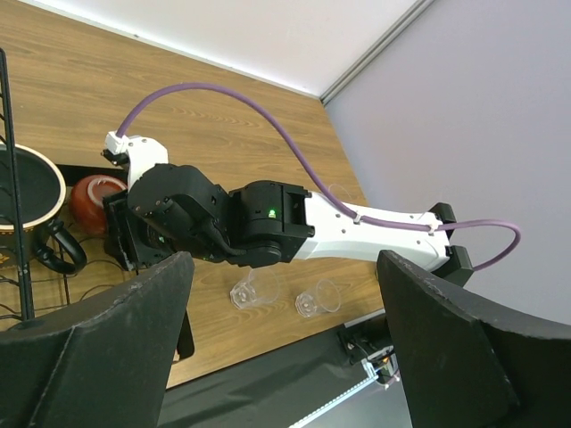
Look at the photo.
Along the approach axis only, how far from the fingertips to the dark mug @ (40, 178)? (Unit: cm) 17.9
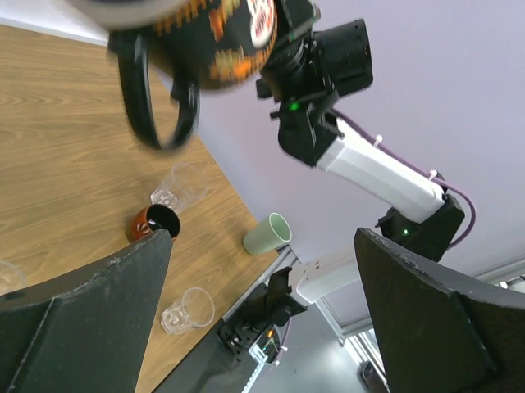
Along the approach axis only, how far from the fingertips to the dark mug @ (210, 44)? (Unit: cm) 8.7
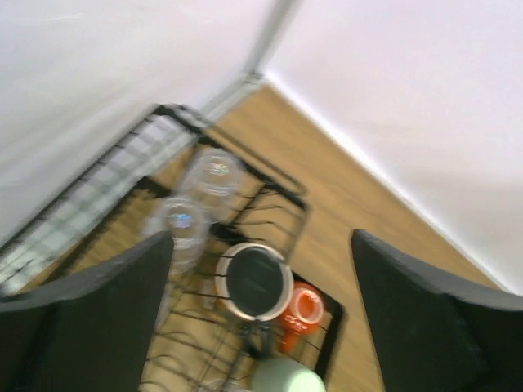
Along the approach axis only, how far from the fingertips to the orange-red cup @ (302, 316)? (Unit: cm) 8.7
